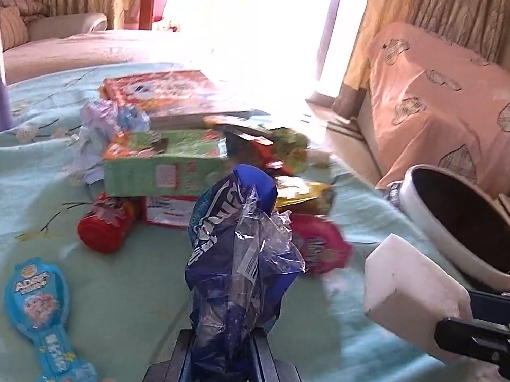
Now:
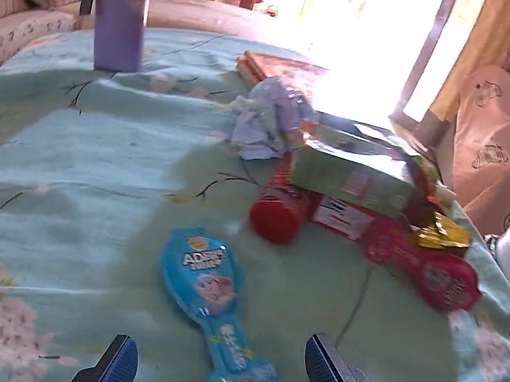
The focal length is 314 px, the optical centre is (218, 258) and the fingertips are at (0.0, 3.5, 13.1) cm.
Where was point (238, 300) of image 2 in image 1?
[62, 312]
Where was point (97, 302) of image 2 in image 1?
out of view
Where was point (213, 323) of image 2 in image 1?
[40, 336]
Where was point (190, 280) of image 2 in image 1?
[21, 303]
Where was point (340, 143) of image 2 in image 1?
[152, 142]
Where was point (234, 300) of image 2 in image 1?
[56, 313]
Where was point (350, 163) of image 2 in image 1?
[150, 160]
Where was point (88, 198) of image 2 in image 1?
out of view
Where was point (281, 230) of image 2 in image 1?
[102, 241]
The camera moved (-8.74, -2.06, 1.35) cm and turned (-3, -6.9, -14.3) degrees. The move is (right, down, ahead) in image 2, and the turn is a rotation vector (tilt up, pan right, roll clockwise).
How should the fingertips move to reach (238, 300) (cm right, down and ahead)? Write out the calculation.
Match in image 1: (62, 312)
Lens distortion: too large to triangulate
Depth: about 16.7 cm
Right of the camera = (x - centre x) * depth / focal length = (238 - 218) * 16.7 / 314 = 1.1 cm
Down from the camera = (y - centre y) * depth / focal length = (300 - 258) * 16.7 / 314 = 2.2 cm
Offset = (right, down, depth) - fingertips = (1.1, 2.2, 16.7) - (0.0, 3.5, 13.1) = (1.1, -1.3, 3.6) cm
Is that point where the fingertips would close? no
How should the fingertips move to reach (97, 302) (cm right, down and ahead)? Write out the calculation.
Match in image 1: out of view, so can't triangulate
Depth: about 15.8 cm
Right of the camera: about -6.5 cm
Down from the camera: about 2.4 cm
Offset = (right, down, depth) - fingertips = (-6.5, 2.4, 15.8) - (0.0, 3.5, 13.1) = (-6.5, -1.1, 2.7) cm
Is that point where the fingertips would close? no
